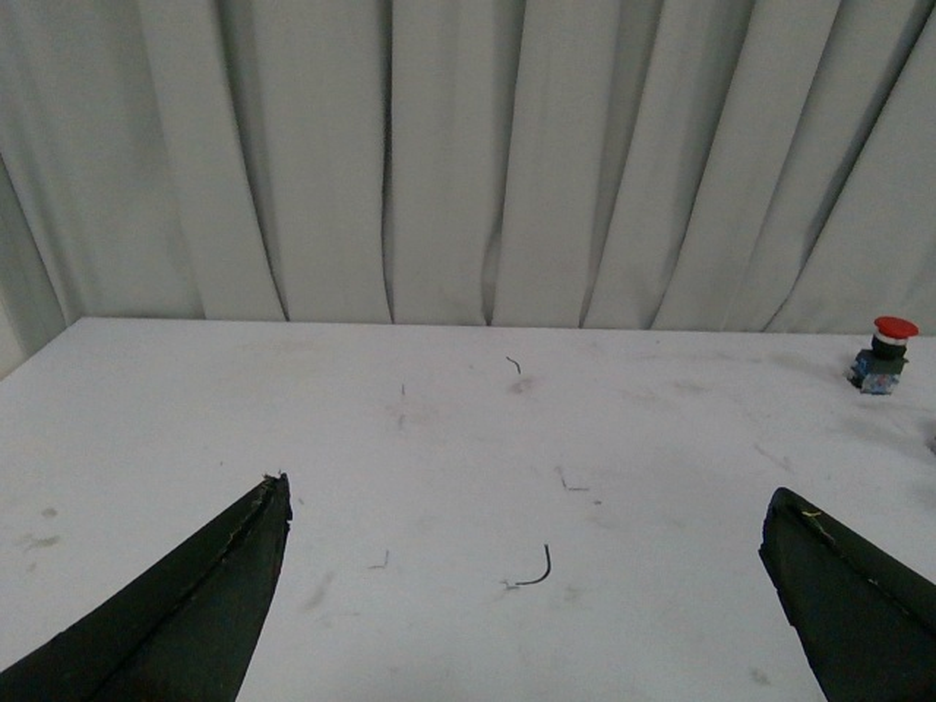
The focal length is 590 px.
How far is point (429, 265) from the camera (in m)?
0.642
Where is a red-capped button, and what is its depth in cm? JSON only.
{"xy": [895, 328], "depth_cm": 57.8}
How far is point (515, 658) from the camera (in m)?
0.341
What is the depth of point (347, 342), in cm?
65.6
